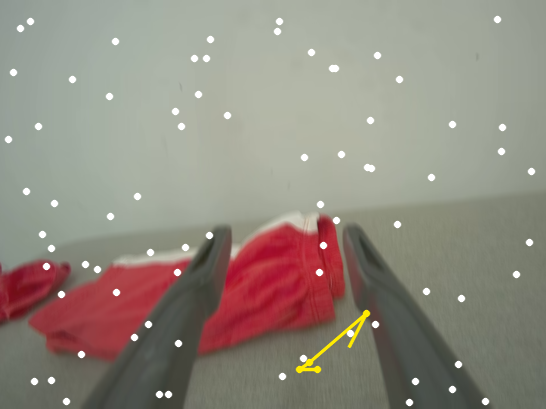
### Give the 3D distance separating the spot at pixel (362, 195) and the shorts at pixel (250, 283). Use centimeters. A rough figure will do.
42 cm.

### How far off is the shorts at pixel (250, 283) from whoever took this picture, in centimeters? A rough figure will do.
23 cm.

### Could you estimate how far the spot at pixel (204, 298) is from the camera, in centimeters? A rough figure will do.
8 cm.

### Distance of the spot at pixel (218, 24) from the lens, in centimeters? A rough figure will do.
51 cm.

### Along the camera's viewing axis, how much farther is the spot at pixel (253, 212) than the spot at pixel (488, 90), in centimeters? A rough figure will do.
20 cm.

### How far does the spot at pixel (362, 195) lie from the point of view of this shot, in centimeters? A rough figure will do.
59 cm.

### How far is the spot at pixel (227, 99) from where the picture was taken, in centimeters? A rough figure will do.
57 cm.

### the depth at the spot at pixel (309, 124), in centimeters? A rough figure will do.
55 cm.

